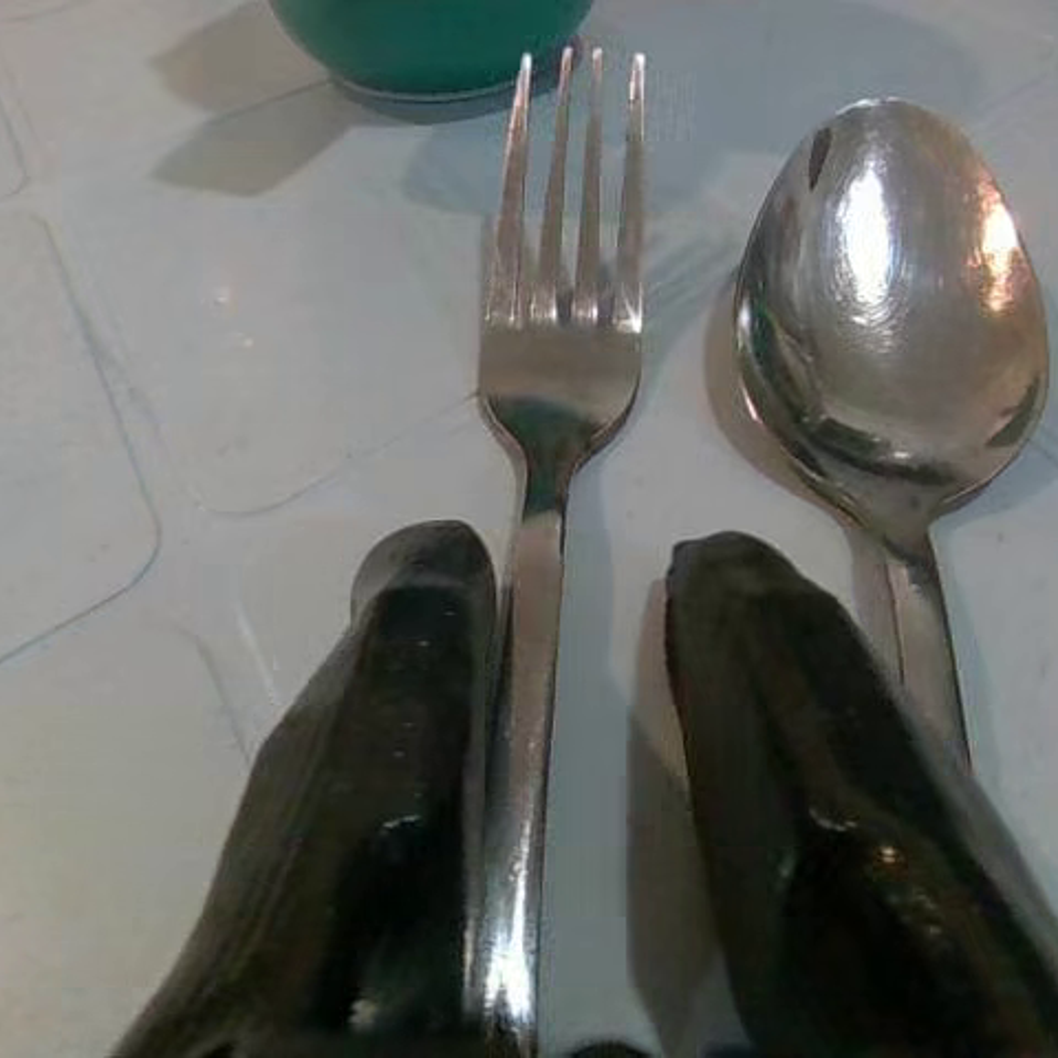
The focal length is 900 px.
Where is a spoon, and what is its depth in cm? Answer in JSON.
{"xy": [895, 285], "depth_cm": 11.7}
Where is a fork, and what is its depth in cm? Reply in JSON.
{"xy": [556, 333], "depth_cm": 13.4}
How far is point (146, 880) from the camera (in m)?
0.09
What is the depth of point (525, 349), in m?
0.13
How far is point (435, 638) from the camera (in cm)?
8.3
